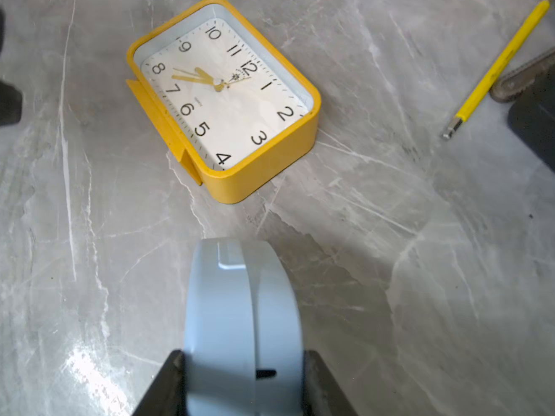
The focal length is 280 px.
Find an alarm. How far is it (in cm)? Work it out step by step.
Position in the image: (230, 104)
Endpoints: (169, 20), (281, 171)
Apparent size = √((281 - 169)² + (171 - 20)²) = 188 px
Physical size ≈ 15.1 cm
Depth = focal length × physical size / apparent size = 280 × 15.1 / 188 = 22.5 cm
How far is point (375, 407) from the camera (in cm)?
16.6
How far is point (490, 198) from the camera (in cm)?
20.0
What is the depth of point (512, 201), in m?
0.20
